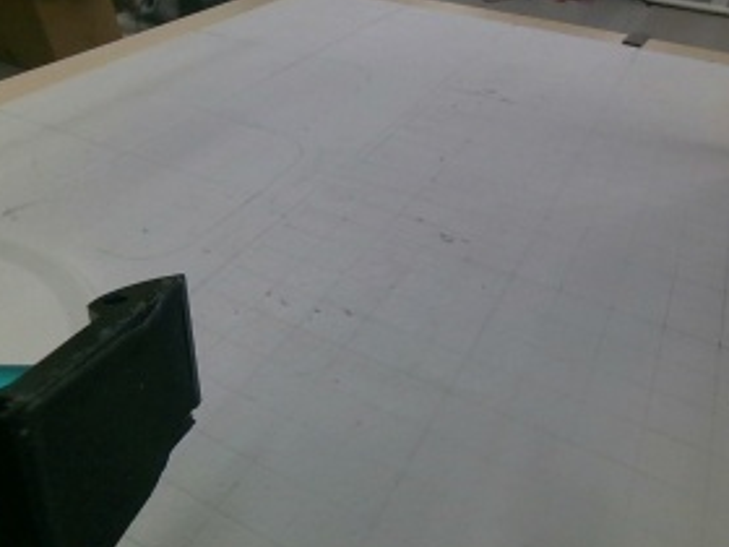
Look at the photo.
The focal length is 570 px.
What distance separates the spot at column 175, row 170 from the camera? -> 0.353 m
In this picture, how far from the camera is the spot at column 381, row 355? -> 0.237 m
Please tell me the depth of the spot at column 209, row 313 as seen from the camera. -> 0.256 m
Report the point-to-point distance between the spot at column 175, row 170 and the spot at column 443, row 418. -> 0.233 m
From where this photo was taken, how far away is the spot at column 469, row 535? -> 0.177 m
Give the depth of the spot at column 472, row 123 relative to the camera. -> 0.419 m
